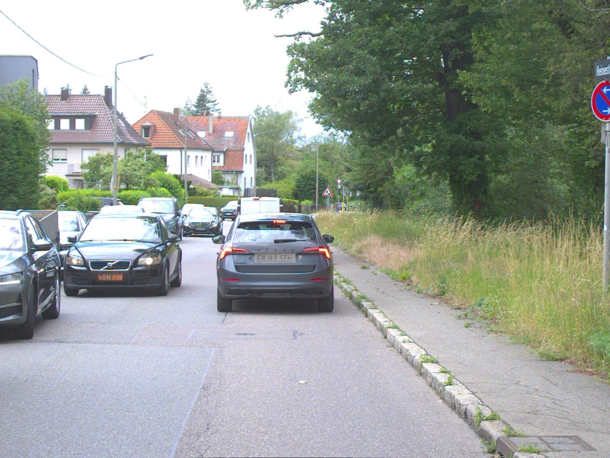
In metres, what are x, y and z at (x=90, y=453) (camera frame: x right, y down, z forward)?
(-1.33, 1.39, 8.12)

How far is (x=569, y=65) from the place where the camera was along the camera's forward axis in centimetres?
2589

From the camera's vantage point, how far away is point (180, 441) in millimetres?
8641

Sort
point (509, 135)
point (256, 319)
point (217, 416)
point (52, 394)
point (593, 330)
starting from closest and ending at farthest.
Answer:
point (217, 416), point (52, 394), point (593, 330), point (256, 319), point (509, 135)

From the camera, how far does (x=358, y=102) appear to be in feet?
117

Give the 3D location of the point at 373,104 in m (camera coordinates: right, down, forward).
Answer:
(1.79, -3.22, 34.22)

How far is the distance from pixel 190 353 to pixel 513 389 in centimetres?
427

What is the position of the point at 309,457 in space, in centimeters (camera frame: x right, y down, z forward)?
(3, 143, 826)

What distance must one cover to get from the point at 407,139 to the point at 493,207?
3021 millimetres

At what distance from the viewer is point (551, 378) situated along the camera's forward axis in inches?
443

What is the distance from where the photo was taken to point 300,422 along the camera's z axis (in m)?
9.51

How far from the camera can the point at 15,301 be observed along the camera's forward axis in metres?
14.2

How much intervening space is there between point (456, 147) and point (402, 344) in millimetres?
20482

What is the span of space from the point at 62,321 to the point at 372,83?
58.7ft

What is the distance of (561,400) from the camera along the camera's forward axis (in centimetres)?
999

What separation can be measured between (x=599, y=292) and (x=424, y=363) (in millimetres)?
1967

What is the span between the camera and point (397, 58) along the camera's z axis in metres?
34.4

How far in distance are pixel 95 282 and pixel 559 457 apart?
49.0 feet

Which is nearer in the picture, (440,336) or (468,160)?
(440,336)

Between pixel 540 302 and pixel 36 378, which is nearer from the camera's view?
pixel 36 378

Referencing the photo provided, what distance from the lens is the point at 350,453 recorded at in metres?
8.24

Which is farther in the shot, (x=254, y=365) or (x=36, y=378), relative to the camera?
(x=254, y=365)

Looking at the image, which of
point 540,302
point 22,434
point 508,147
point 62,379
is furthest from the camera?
point 508,147
